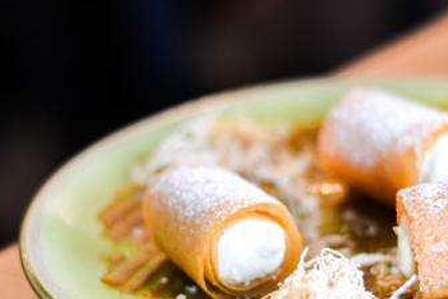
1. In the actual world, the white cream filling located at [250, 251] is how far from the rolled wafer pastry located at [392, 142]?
Around 6 centimetres.
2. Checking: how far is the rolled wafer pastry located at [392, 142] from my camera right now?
Around 47 centimetres.
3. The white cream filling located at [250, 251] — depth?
Around 44 centimetres.
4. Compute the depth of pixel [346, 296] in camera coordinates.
Around 40 centimetres.
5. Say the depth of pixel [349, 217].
Around 48 centimetres.
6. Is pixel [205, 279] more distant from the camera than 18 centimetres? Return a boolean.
True
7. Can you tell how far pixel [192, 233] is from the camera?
Around 43 centimetres.
